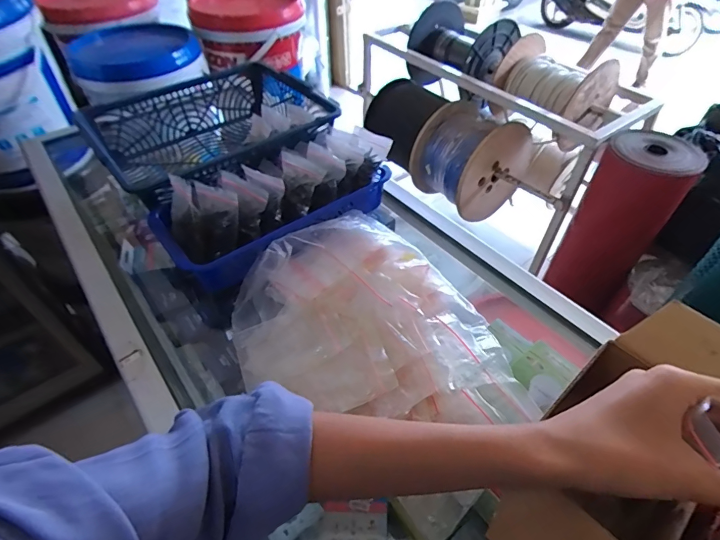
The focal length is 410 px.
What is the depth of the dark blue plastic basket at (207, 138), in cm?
58.8
